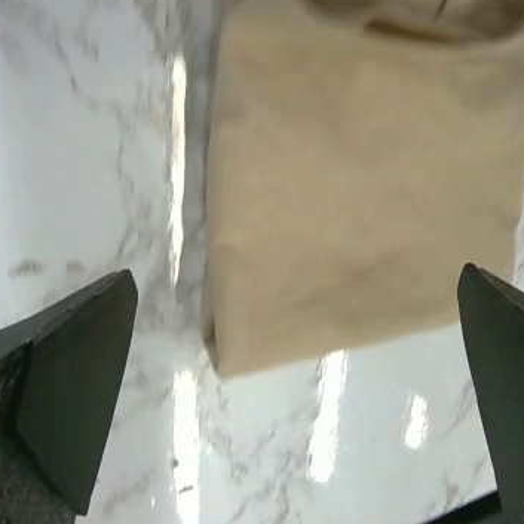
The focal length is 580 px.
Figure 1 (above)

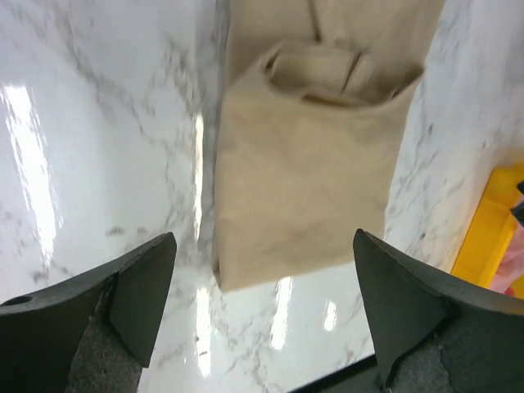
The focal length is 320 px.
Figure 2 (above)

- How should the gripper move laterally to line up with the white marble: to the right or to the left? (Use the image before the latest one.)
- left
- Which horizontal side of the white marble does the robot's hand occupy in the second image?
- right
